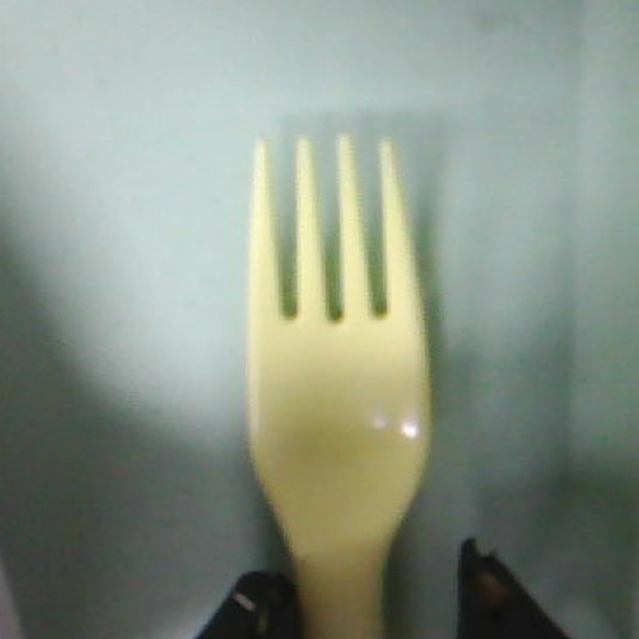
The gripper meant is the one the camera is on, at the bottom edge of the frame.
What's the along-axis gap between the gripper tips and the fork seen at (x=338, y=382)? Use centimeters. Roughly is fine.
1 cm
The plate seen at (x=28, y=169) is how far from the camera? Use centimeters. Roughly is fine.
12 cm
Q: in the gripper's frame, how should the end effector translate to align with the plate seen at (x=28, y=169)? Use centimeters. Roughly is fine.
left by 5 cm and up by 6 cm
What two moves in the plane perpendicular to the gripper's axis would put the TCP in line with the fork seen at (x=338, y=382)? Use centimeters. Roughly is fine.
left by 1 cm and up by 3 cm
